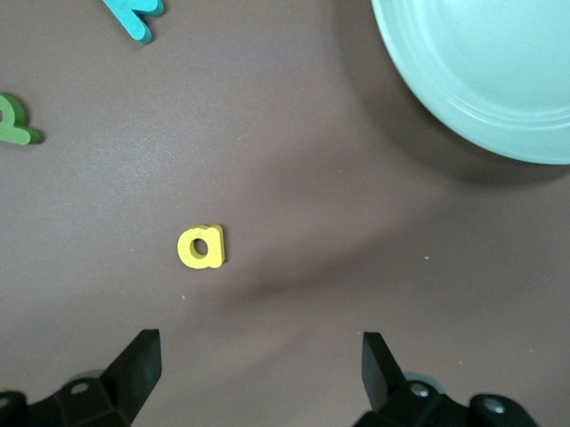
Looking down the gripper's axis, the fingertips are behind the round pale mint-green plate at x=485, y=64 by 2.9 cm.
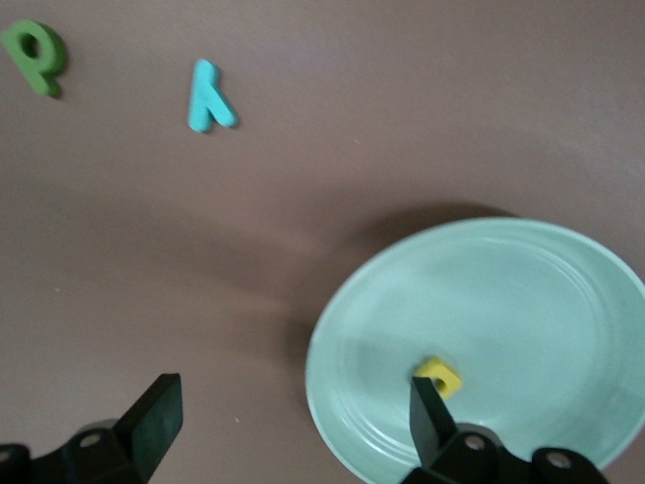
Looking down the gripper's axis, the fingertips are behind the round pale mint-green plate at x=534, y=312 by 6.6 cm.
